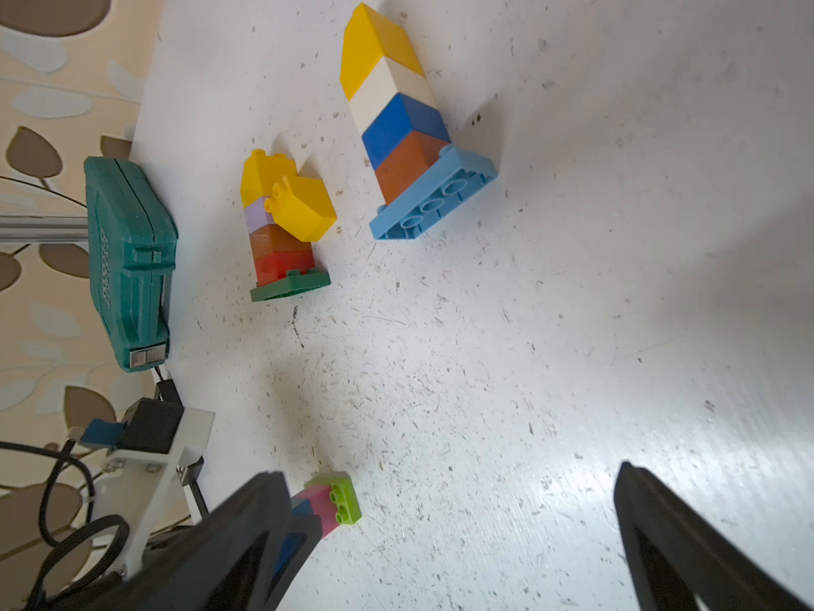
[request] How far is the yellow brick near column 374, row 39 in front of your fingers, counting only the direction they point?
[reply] Looks like 136 mm.
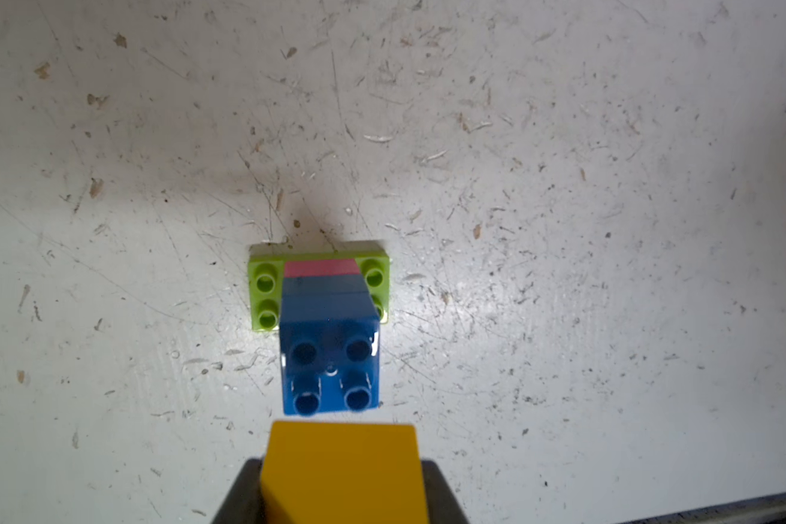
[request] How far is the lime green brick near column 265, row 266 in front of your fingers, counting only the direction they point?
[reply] Looks like 93 mm.
